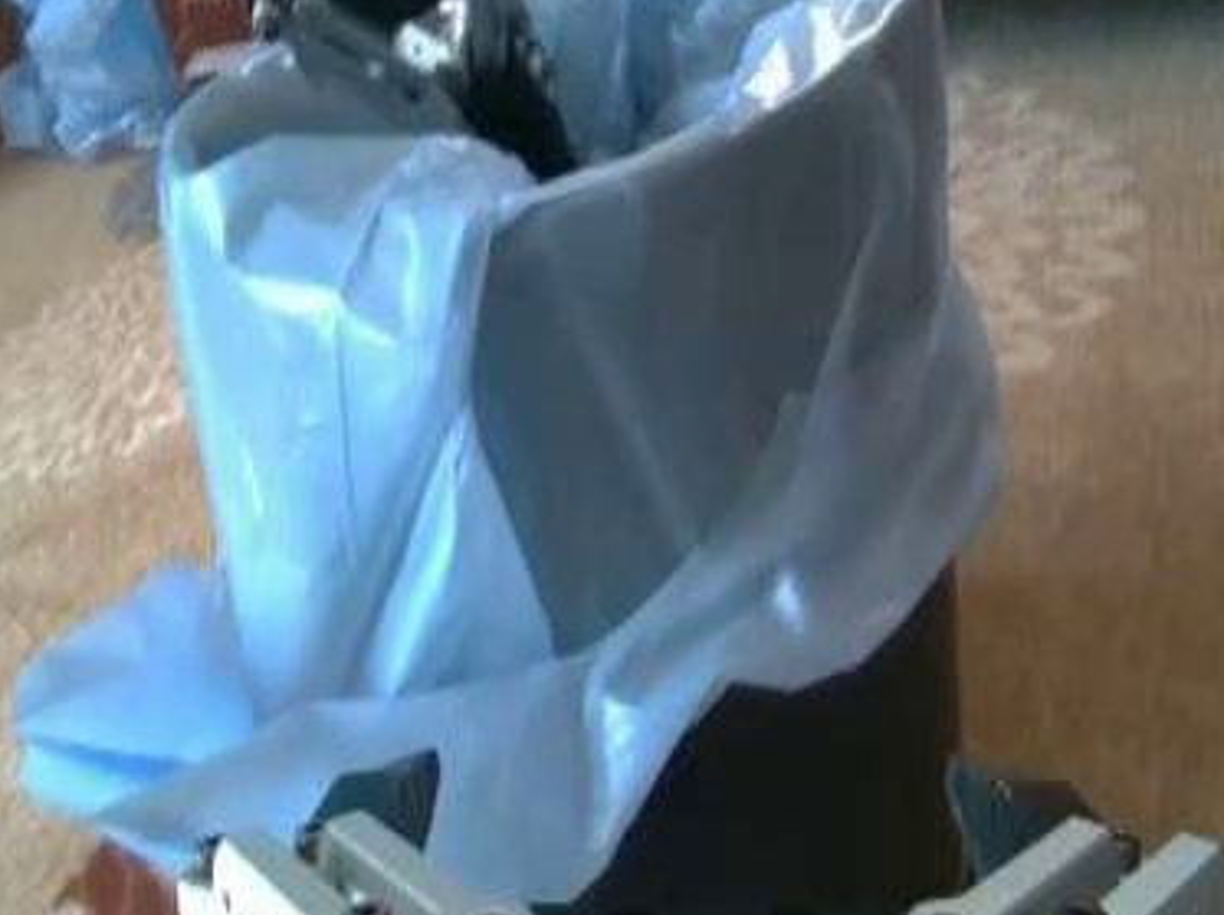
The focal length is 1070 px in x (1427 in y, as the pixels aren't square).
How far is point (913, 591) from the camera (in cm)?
25.1
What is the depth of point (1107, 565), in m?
0.487
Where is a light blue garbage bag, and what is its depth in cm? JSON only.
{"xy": [579, 454], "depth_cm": 22.9}
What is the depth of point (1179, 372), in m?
0.566
